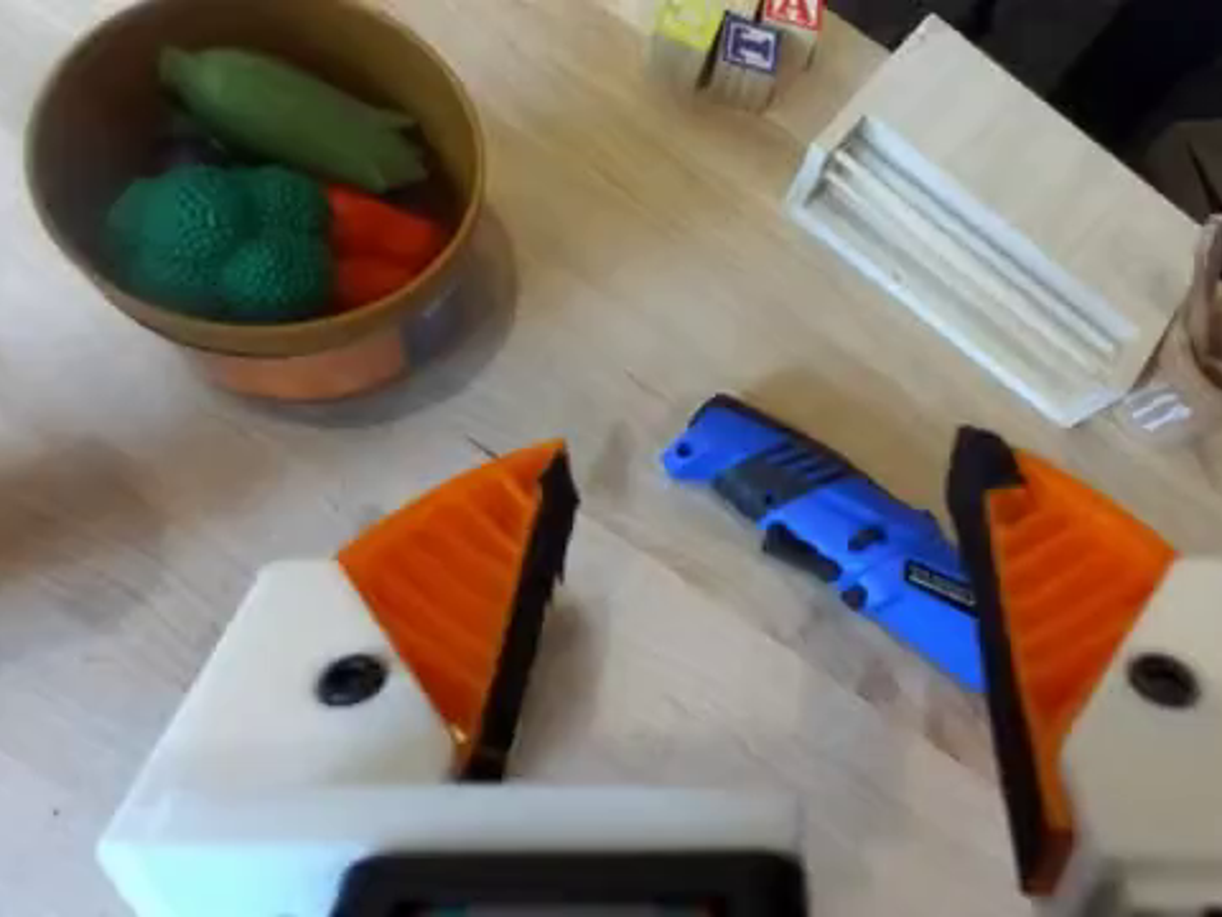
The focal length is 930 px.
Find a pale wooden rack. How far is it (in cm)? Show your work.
Position in the image: (1011, 225)
Endpoints: (848, 105), (1157, 350)
Apparent span = √((1157 - 848)² + (350 - 105)²) = 394 px
True span ≈ 20.0 cm
Distance from the camera = focal length · true span / apparent span = 930 · 20.0 / 394 = 47.2 cm
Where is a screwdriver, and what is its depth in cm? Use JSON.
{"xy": [841, 533], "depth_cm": 40.4}
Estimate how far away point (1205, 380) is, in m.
0.463
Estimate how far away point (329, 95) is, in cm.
38.2
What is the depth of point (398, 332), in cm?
35.2
